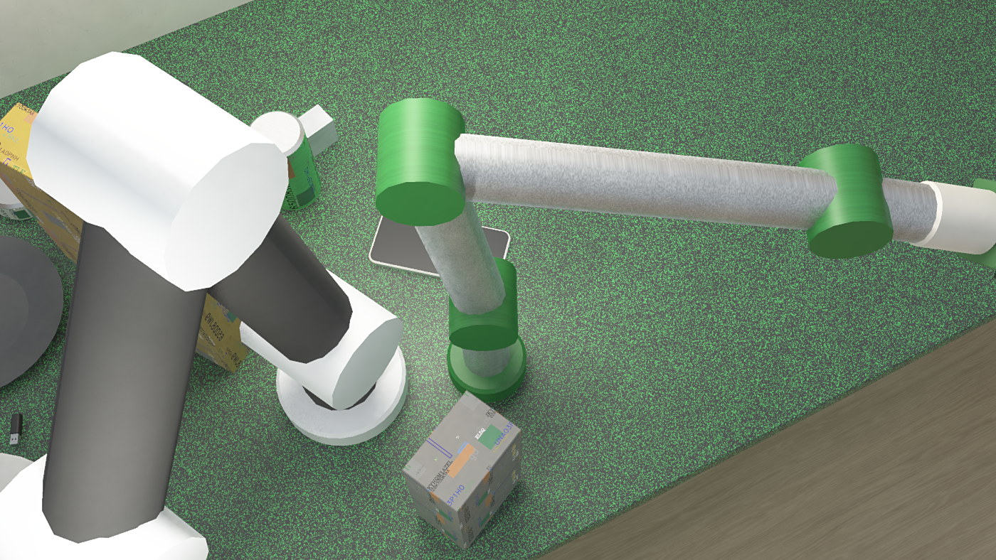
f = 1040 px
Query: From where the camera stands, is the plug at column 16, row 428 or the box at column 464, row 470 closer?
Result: the box
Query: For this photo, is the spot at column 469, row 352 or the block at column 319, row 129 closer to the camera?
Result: the spot at column 469, row 352
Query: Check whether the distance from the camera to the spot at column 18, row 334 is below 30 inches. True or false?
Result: false
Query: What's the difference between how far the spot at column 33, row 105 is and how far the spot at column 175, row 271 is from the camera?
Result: 27.9 inches
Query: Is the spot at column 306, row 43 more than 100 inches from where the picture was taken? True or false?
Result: false
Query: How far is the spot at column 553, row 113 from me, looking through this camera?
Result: 51.9 inches
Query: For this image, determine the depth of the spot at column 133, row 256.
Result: 25.1 inches
